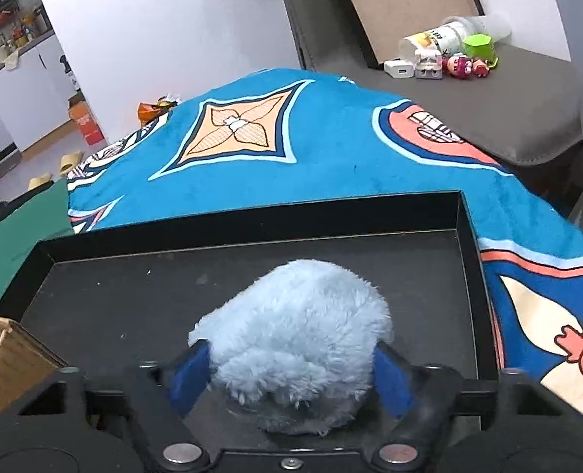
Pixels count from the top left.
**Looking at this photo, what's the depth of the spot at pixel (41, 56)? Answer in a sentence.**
The depth is 1717 mm.

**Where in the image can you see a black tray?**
(468, 289)

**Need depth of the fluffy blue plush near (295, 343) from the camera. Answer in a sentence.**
It's roughly 114 mm from the lens.

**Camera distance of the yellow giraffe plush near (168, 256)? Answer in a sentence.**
I don't see any yellow giraffe plush in this image.

